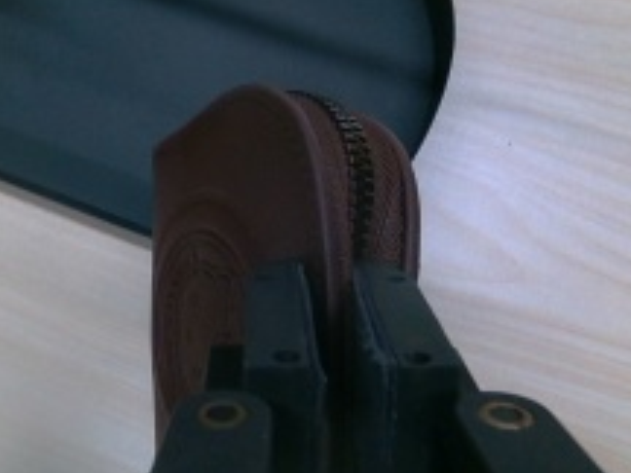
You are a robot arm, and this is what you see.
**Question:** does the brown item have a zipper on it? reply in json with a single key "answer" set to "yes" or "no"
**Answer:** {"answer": "yes"}

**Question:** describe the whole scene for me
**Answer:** a brown zippered case or pouch is at the dark jaws of a gripper, with its zipper running along the edge. behind it is a dark, tray-like object with a rounded corner. everything is seen over a pale surface with a light wood grain look.

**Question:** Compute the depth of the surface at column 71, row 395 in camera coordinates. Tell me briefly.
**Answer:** Depth: 25.3 centimetres.

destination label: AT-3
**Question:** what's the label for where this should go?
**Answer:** it's AT-3

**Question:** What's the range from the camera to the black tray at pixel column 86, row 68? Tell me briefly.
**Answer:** Roughly 25.5 centimetres.

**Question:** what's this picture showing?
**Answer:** it's a close-up of a gripper's dark jaws at a brown zippered pouch, with a dark tray-like thing and a pale wood-look surface behind.

